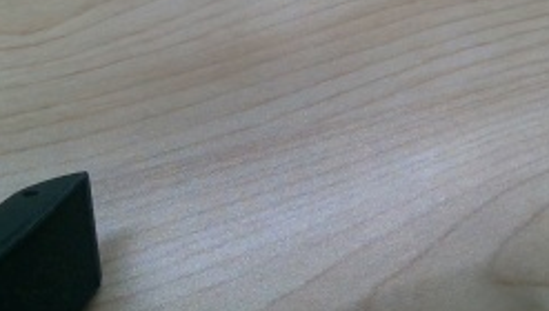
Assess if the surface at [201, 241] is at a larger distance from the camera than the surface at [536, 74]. nope
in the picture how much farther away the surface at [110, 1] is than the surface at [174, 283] Depth-wise, the surface at [110, 1] exceeds the surface at [174, 283] by 35 mm.
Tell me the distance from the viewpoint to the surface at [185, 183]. Seen from the camera, the surface at [185, 183] lies at a depth of 108 mm.
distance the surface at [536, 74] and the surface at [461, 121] The surface at [536, 74] and the surface at [461, 121] sit about 28 mm from each other.
